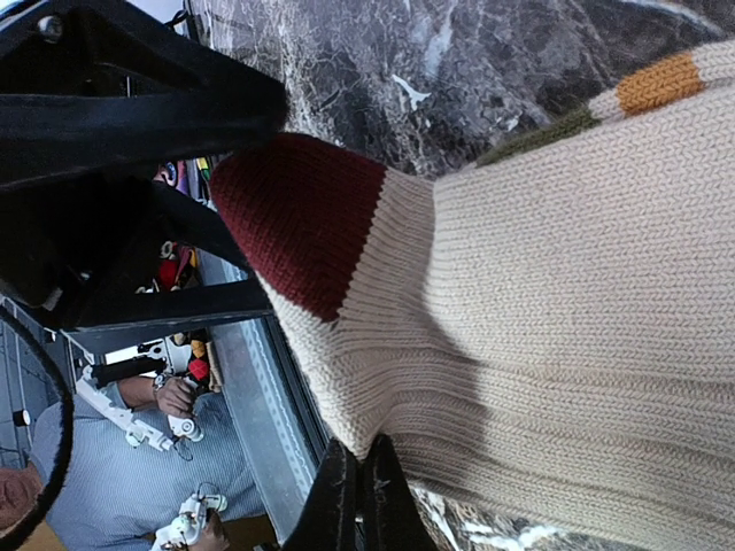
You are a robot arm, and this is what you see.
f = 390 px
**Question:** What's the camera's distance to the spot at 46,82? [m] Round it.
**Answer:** 0.06 metres

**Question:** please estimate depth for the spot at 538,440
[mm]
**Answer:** 72 millimetres

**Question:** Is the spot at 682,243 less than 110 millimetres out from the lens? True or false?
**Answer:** true

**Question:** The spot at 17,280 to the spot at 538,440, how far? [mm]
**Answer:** 136 millimetres

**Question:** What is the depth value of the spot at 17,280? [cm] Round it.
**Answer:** 8 centimetres

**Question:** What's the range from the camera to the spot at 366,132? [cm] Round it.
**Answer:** 13 centimetres

